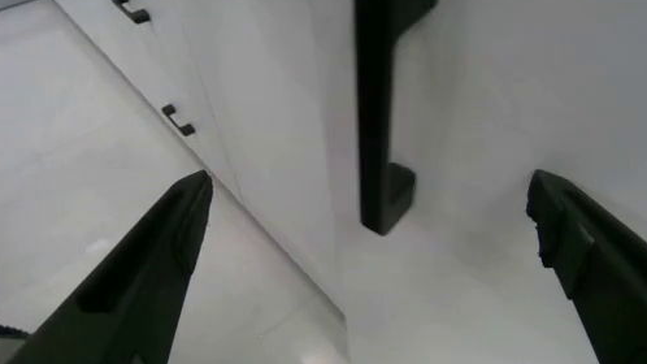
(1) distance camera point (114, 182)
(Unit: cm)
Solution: Roughly 99.3 centimetres.
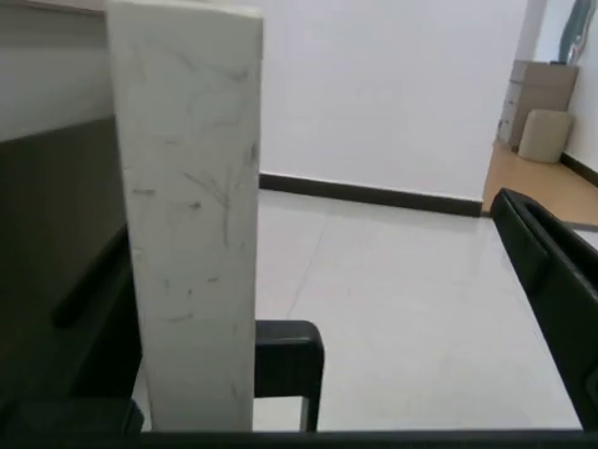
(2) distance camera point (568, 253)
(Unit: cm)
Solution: Roughly 9.3 centimetres.
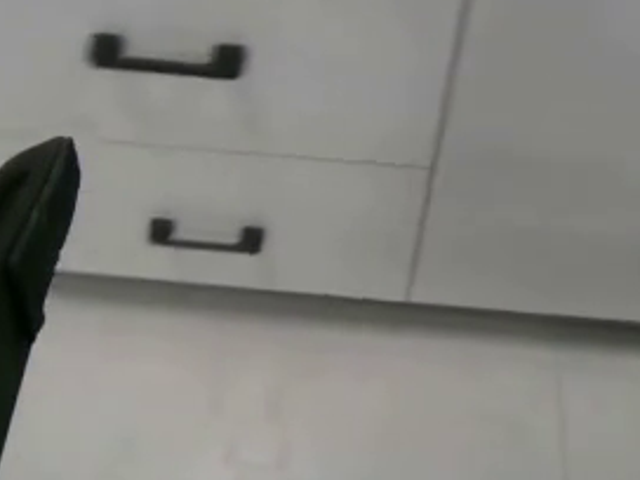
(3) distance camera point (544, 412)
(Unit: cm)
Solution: Roughly 77.8 centimetres.
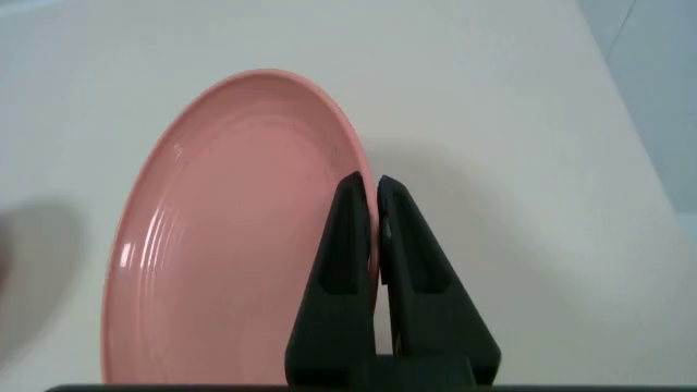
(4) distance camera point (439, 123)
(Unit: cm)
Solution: Roughly 24.9 centimetres.
